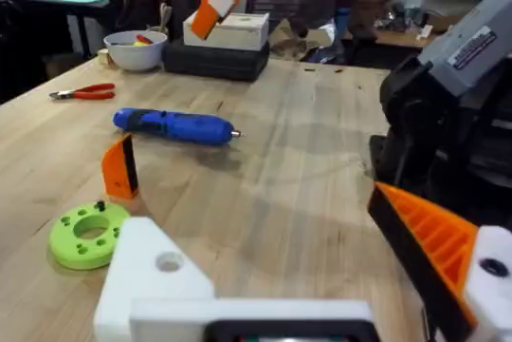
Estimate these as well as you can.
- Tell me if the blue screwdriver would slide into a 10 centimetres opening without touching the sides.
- yep
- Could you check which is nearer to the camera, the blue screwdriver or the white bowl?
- the blue screwdriver
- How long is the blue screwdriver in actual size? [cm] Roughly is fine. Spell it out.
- twenty-two centimetres
